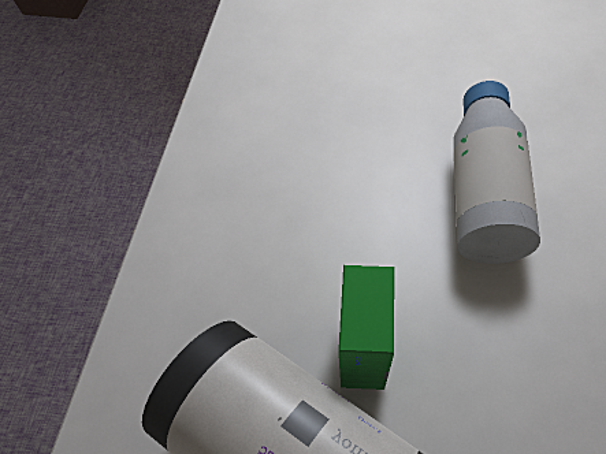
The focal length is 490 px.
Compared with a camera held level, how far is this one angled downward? About 58 degrees
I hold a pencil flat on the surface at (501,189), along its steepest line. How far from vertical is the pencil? About 84 degrees
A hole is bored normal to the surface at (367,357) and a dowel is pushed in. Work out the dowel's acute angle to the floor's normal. About 88 degrees
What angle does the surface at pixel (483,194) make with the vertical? About 59 degrees
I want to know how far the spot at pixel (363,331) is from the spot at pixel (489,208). About 108mm
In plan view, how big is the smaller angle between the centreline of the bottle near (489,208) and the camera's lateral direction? About 84 degrees
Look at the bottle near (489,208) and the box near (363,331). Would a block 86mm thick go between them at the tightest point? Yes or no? No
